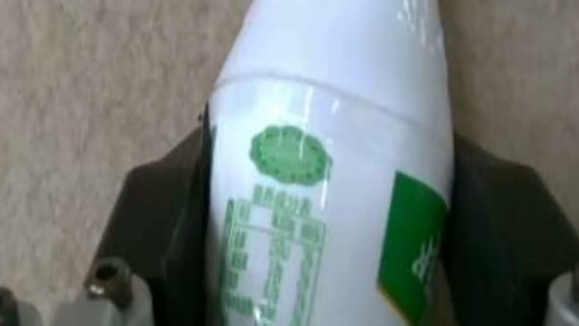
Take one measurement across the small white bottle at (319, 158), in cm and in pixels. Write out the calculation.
True size ≈ 4.7 cm
Endpoints: (204, 145), (453, 174)
Apparent size = √((453 − 204)² + (174 − 145)²) = 251 px
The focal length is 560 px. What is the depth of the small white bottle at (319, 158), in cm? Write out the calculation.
Distance = focal length × true size ÷ apparent size = 560 × 4.7 ÷ 251 = 10.5 cm
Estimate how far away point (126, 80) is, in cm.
14.9
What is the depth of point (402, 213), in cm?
9.8
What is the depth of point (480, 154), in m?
0.11
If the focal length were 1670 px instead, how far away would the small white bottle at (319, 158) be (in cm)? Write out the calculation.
Distance = focal length × true size ÷ apparent size = 1670 × 4.7 ÷ 251 = 31.3 cm
